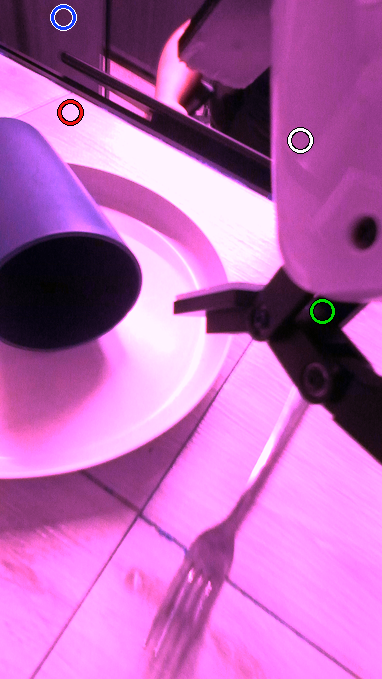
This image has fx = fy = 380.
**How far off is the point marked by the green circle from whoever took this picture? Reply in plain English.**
It's roughly 11.2 centimetres from the lens.

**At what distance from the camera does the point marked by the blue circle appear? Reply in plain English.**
Roughly 115.5 centimetres.

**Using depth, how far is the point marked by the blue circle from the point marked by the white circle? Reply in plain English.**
Estimated: 149.4 centimetres.

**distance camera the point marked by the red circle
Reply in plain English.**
Somewhere near 40.6 centimetres.

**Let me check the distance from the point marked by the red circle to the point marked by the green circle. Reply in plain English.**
About 41.4 centimetres, straight-line.

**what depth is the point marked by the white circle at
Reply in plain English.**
The camera is 7.5 centimetres from the point marked by the white circle.

